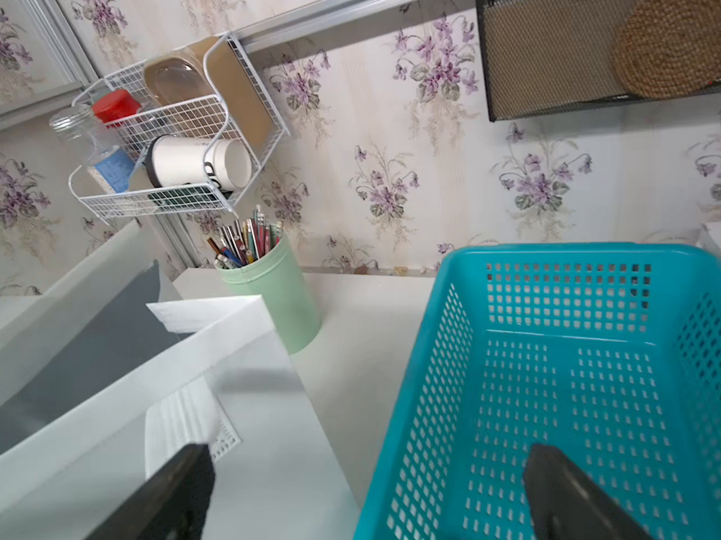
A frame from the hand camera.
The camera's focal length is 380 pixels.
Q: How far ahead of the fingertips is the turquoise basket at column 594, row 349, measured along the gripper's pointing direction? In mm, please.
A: around 276 mm
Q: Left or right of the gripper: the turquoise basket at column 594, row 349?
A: right
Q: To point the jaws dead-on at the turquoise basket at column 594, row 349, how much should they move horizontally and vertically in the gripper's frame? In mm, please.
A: right by 262 mm and down by 197 mm
